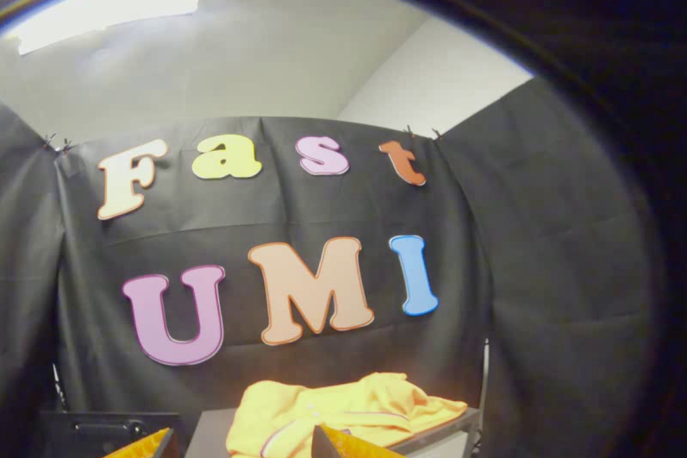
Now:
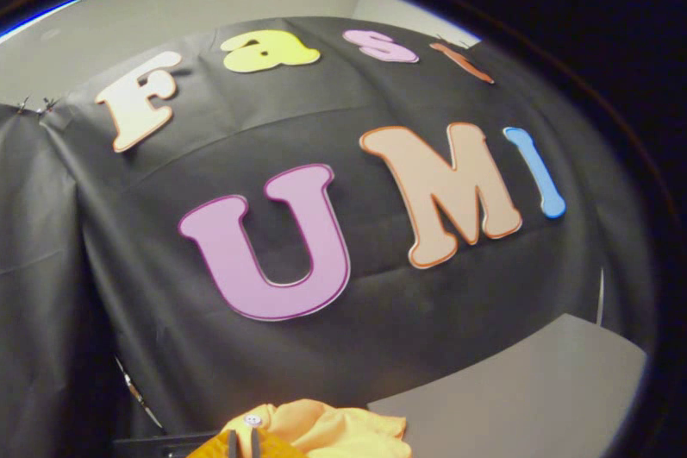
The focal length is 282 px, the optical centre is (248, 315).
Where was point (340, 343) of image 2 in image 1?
[208, 387]
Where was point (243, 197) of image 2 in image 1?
[166, 278]
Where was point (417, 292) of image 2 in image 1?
[272, 360]
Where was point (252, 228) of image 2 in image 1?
[167, 300]
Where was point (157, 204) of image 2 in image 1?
[112, 267]
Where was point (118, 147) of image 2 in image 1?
[101, 215]
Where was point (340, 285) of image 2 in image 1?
[214, 349]
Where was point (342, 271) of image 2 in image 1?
[217, 340]
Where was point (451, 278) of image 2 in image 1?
[302, 352]
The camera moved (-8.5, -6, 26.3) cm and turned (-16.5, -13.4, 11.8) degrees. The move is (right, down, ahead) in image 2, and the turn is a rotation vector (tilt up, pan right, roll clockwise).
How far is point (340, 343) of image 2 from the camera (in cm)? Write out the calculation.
Same point in image 1: (208, 387)
Lens distortion: too large to triangulate
Depth ≈ 54.4 cm
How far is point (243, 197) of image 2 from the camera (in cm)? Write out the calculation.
Same point in image 1: (166, 278)
Lens distortion: too large to triangulate
Depth ≈ 48.0 cm
